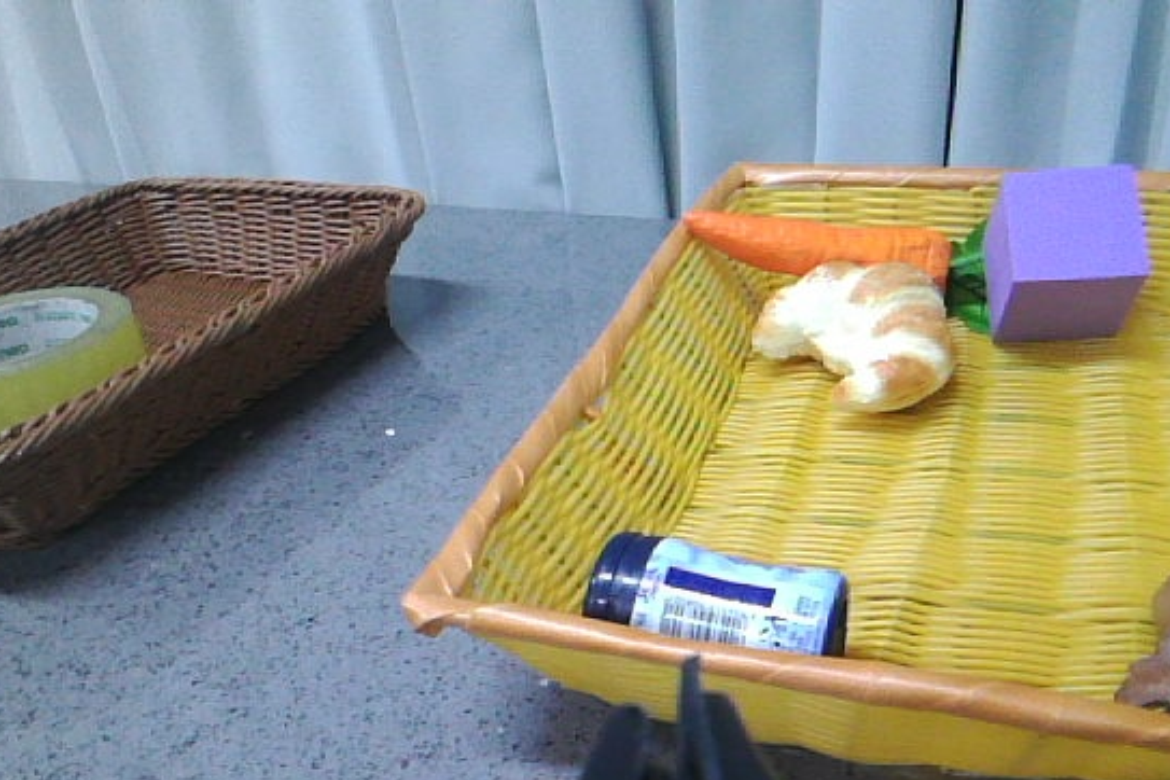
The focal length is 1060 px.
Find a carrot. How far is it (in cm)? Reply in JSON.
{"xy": [815, 238], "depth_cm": 53.3}
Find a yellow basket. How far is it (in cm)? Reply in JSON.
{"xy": [921, 520], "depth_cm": 42.4}
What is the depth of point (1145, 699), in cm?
29.9
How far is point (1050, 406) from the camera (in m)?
0.49
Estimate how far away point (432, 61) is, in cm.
78.0
